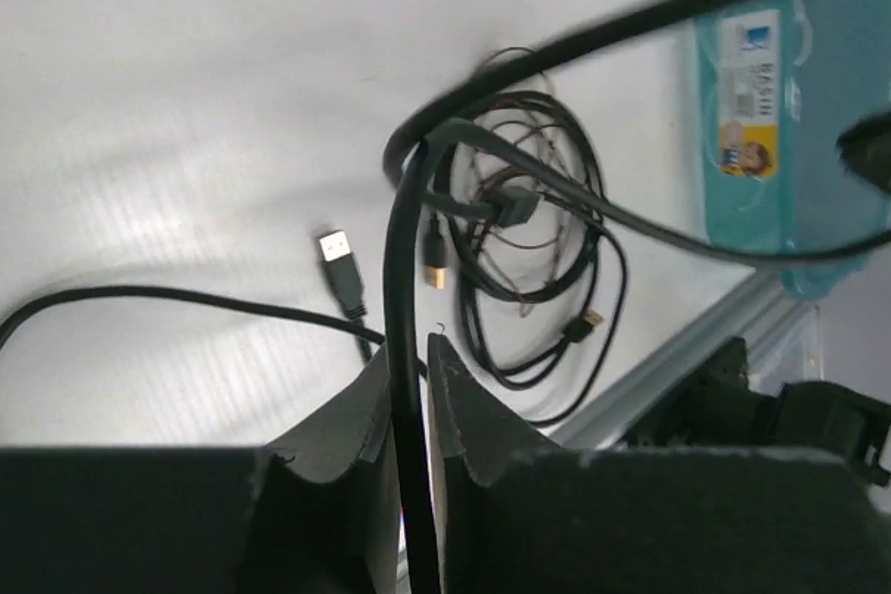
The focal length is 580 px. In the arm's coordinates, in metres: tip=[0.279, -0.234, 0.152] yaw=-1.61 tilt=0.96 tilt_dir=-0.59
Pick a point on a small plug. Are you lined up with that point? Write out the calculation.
Small plug: at (434, 242)
Spot straight below the gripper: (212, 293)
Error right in the image ≈ 0.121 m
Error up in the image ≈ 0.021 m
Image right, in the arm's axes = (cos(yaw), sin(yaw)) = (cos(-1.61), sin(-1.61)) = (-0.039, -0.999)
Image up, in the arm's axes = (-sin(yaw), cos(yaw)) = (0.999, -0.039)
Move = error right * image right + error up * image up = 0.121 * (-0.039, -0.999) + 0.021 * (0.999, -0.039) = (0.016, -0.122) m
Target = tip + move = (0.279, -0.234) + (0.016, -0.122) = (0.295, -0.356) m
Distance to move = sqrt(0.016^2 + (-0.122)^2) = 0.123 m
Lined up (within 0.02 m)? 0.123 >= 0.02, so no
